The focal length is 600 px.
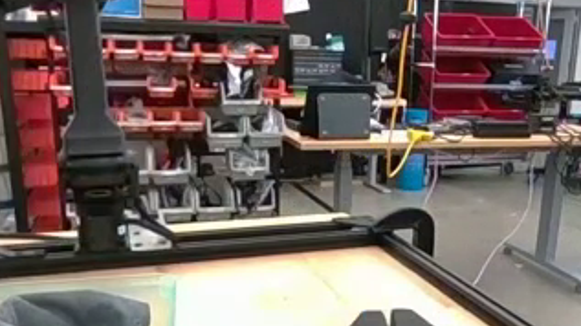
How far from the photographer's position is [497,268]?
9.479 feet

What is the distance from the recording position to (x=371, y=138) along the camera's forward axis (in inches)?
94.07

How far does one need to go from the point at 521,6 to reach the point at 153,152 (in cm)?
387.2

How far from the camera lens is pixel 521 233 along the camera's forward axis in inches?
130.85

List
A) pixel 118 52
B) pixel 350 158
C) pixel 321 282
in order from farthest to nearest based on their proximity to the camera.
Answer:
1. pixel 350 158
2. pixel 118 52
3. pixel 321 282

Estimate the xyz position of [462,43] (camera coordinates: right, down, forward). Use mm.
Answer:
(1072, -735, 3749)

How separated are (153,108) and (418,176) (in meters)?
2.262

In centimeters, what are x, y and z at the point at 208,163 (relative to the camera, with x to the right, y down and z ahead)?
(-30.8, 1.0, 229.5)

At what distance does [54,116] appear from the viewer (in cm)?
237.9

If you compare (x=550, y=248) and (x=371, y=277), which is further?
(x=550, y=248)

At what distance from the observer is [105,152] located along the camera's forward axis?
2.308ft

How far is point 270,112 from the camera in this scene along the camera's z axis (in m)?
2.314

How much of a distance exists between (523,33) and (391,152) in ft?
6.757

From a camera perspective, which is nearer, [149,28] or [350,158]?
[149,28]

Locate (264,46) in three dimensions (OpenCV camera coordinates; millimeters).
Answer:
(-92, -428, 2313)

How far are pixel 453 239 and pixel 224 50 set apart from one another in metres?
1.741

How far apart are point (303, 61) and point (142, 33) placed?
255.1 cm

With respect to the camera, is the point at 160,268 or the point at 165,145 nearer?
the point at 160,268

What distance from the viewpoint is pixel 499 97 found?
363.0 centimetres

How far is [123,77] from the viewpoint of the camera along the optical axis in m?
2.255

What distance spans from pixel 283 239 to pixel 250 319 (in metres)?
0.215

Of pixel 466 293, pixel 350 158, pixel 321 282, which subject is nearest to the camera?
pixel 466 293

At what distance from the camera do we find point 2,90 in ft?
7.874
